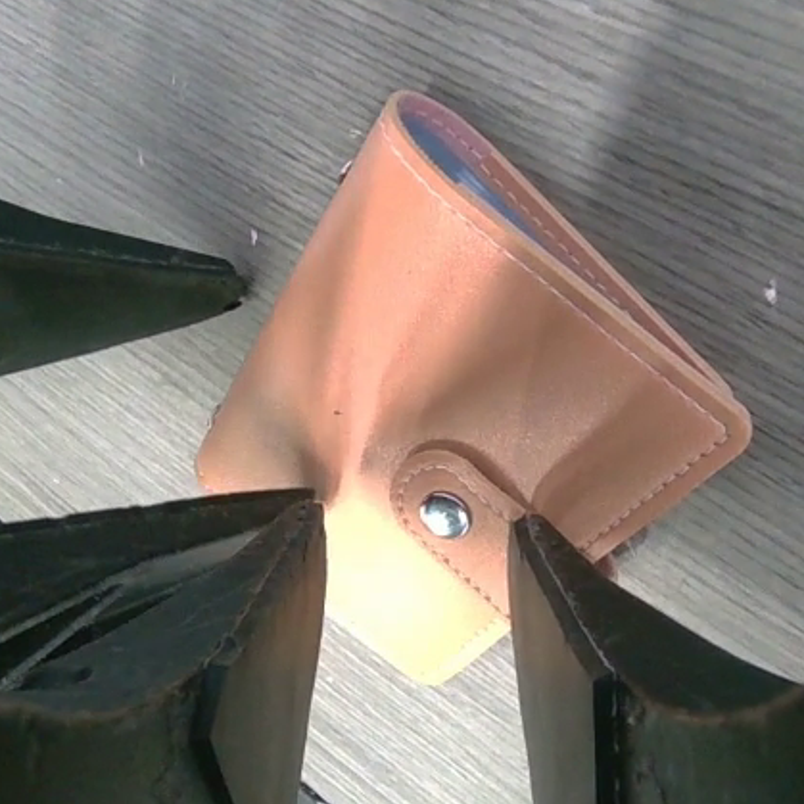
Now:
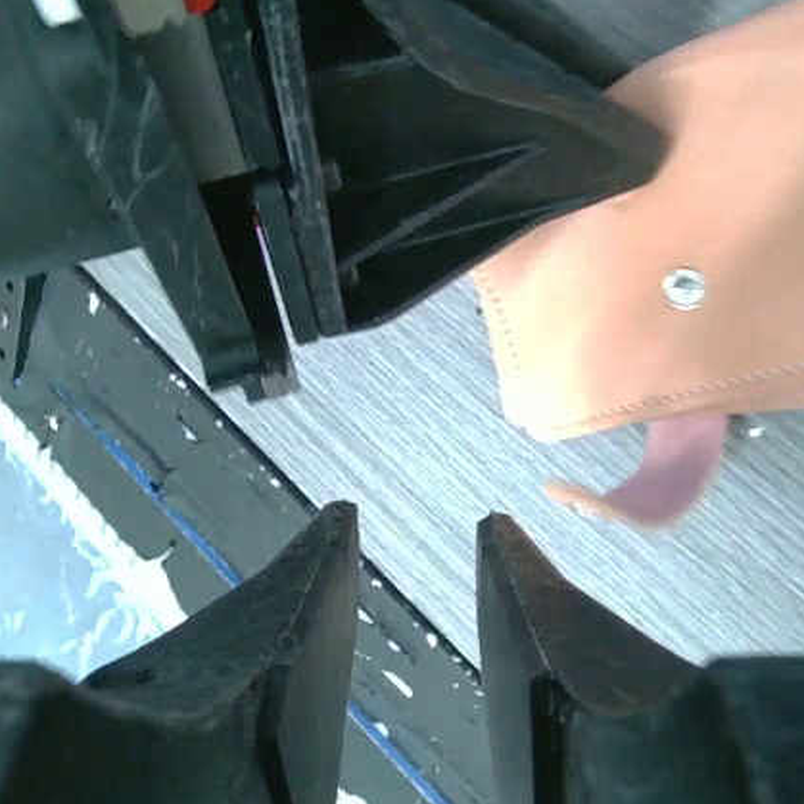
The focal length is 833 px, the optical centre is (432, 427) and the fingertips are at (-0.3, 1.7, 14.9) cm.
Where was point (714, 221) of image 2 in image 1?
[428, 431]
